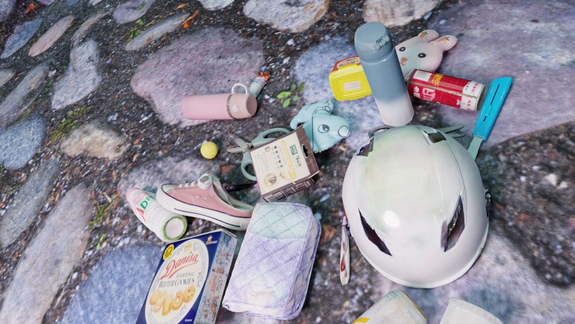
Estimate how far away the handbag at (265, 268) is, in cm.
70.1
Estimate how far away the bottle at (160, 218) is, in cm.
90.5
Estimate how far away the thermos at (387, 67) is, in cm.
74.9
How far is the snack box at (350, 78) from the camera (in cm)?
89.7
